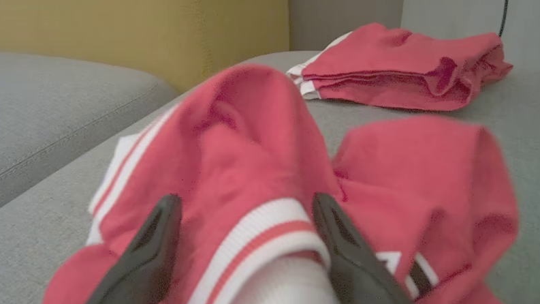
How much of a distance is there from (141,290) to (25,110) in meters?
0.512

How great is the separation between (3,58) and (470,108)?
96.0 centimetres

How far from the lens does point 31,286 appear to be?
0.169 meters

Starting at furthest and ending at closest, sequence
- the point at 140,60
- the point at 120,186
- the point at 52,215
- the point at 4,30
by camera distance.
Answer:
the point at 4,30, the point at 140,60, the point at 52,215, the point at 120,186

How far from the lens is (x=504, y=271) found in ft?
0.543

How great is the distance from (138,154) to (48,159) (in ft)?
1.240

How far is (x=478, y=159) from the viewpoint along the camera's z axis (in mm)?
111

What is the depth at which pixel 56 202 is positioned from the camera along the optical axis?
0.798ft

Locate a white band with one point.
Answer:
(259,285)

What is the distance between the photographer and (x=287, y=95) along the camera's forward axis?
4.71 inches

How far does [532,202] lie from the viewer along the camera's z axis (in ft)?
0.676

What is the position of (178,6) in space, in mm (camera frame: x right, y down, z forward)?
(-153, -241, 559)

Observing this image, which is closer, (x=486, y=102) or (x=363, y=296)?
(x=363, y=296)

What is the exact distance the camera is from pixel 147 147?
10.8 cm

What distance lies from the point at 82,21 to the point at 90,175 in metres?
0.587

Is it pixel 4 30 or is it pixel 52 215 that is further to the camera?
pixel 4 30

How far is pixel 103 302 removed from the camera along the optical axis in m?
0.065

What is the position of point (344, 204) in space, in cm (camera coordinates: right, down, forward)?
(2.5, 1.8, 11.2)
